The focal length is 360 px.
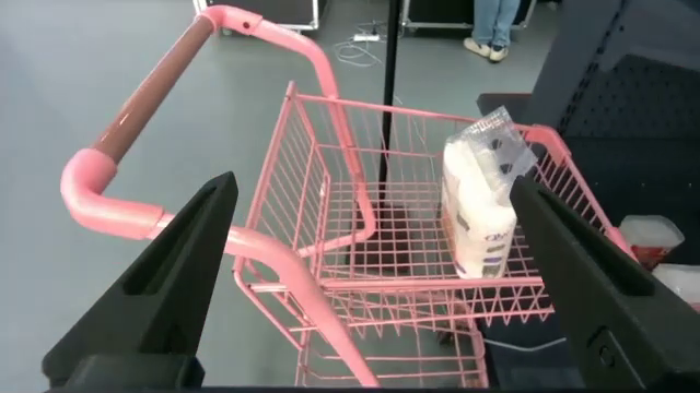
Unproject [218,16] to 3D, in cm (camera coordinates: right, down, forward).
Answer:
(-18.8, -26.9, 52.1)

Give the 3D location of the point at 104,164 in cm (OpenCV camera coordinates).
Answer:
(-22.0, -3.3, 32.3)

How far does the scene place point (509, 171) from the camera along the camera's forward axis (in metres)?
0.43

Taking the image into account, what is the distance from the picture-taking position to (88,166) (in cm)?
31.4

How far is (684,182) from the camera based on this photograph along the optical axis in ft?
2.33

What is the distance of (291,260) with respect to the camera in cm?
32.3

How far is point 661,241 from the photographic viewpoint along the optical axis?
60.1 centimetres

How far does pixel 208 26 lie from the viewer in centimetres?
50.2

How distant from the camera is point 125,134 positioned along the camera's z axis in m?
0.35

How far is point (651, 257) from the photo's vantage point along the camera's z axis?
23.85 inches

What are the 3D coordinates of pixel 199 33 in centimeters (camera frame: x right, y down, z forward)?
(-19.9, -22.6, 48.3)

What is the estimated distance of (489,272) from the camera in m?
0.50
